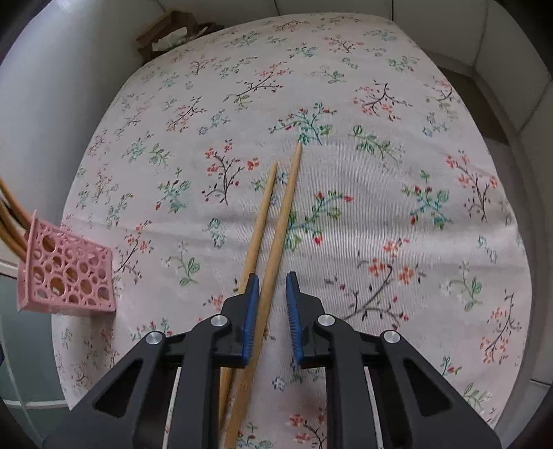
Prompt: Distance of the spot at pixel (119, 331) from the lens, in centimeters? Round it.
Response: around 15 cm

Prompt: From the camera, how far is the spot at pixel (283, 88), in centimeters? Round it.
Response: around 17 cm

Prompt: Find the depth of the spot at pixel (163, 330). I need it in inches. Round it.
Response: around 5 in

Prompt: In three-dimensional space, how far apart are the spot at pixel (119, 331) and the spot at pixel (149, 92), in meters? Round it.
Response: around 0.34 m

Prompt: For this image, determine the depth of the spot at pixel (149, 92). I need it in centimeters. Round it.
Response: around 25 cm

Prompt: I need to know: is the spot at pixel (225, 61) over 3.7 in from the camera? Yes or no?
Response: yes

